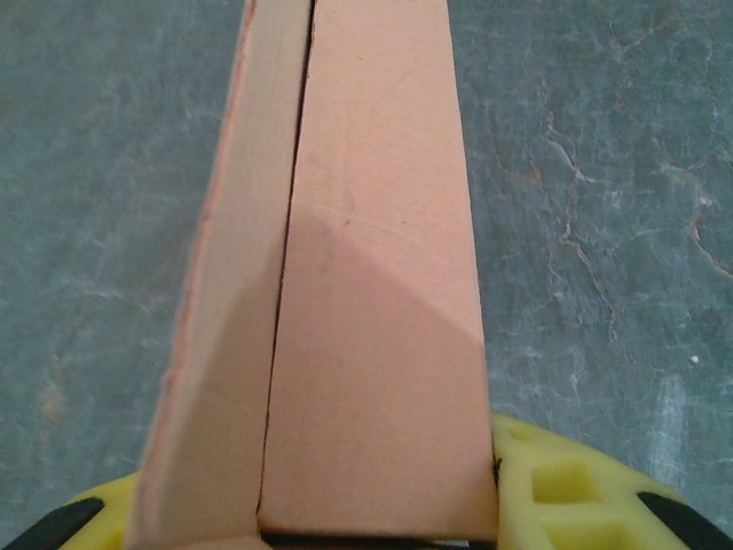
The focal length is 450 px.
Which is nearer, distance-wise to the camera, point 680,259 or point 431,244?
point 431,244

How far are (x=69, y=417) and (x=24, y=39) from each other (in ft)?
1.183

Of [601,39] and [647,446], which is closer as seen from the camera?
[647,446]

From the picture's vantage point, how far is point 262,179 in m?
0.080

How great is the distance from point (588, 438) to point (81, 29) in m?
0.490

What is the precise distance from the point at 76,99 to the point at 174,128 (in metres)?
0.098

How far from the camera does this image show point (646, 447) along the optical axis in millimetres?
188

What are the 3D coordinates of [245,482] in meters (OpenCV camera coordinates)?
(-0.016, 0.028, 0.061)

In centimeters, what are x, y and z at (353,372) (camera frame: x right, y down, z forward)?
(-0.1, 1.5, 7.2)

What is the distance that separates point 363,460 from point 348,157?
0.055m

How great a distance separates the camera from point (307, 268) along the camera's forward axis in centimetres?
7.8

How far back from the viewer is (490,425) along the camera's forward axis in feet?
0.238

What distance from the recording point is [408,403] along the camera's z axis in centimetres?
7.1

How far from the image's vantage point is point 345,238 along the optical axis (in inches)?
3.19

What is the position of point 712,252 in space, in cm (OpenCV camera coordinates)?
(18.1, -1.2, 22.9)

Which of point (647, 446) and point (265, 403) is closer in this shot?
point (265, 403)

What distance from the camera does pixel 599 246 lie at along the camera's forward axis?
0.237m

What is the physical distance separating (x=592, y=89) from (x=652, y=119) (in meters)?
0.042

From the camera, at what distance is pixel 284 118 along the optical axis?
3.50 inches

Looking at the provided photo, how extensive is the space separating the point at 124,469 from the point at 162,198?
15.9 cm

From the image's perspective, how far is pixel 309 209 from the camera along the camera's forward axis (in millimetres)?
82

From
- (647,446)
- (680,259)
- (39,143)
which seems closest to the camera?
(647,446)

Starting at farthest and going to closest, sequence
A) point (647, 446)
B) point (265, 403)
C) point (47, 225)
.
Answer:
point (47, 225)
point (647, 446)
point (265, 403)
